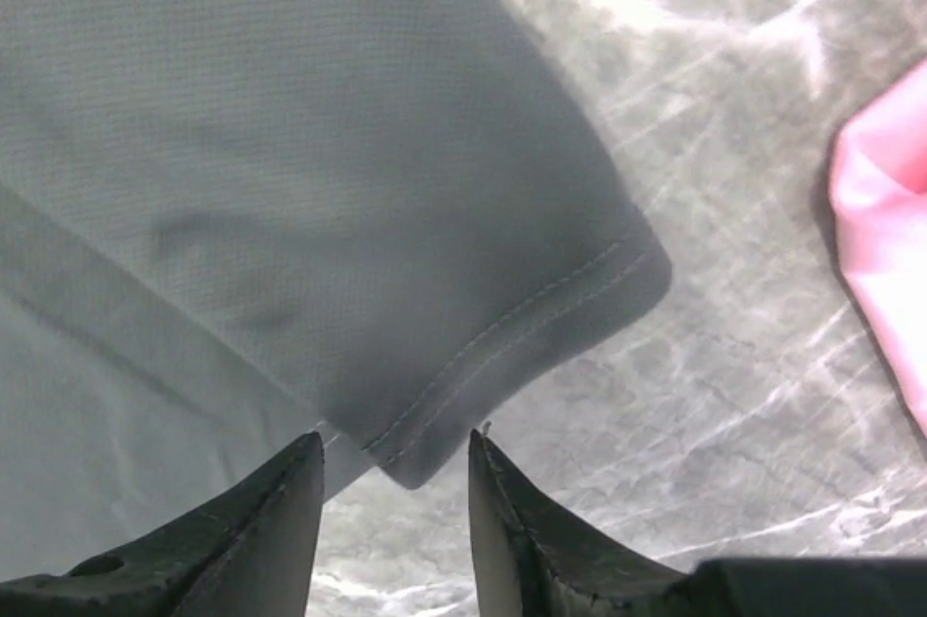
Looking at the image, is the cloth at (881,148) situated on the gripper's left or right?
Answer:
My answer: right.
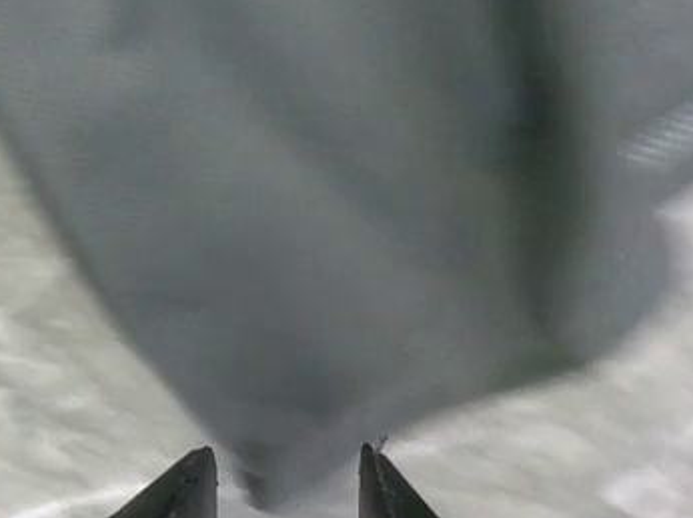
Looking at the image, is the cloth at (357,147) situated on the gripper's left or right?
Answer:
My answer: right.
